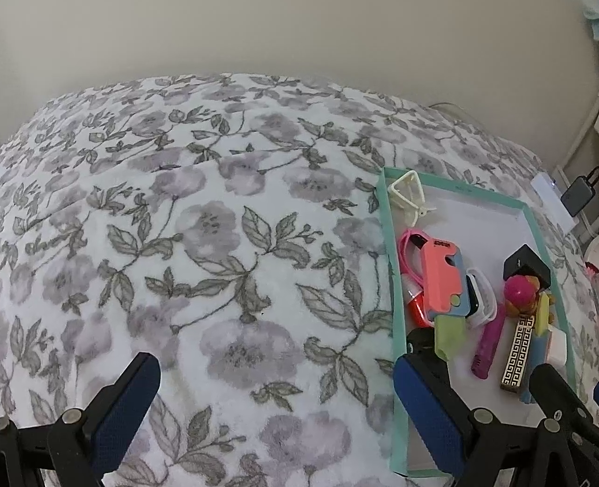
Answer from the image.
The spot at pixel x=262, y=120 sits 0.389 m from the camera.
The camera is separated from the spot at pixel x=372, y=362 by 0.213 m.
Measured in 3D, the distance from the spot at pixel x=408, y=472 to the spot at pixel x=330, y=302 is 0.155 m.
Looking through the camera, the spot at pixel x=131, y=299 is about 0.224 m away.
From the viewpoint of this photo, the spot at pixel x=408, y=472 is 0.142 m away.
